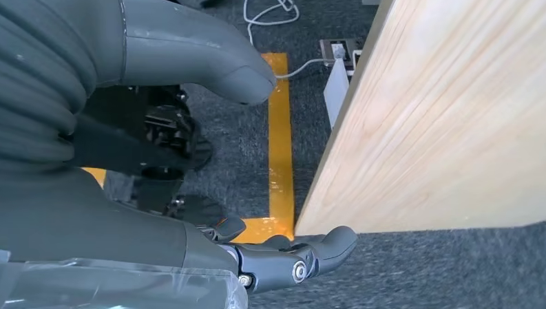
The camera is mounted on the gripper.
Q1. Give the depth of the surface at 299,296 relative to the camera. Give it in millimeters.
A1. 675 millimeters

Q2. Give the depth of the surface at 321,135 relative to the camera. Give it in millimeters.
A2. 840 millimeters

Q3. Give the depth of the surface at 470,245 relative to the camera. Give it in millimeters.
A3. 730 millimeters

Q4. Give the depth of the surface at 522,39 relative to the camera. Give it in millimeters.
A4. 184 millimeters

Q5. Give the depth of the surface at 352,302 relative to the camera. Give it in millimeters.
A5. 674 millimeters

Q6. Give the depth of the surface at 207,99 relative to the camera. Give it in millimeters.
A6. 870 millimeters

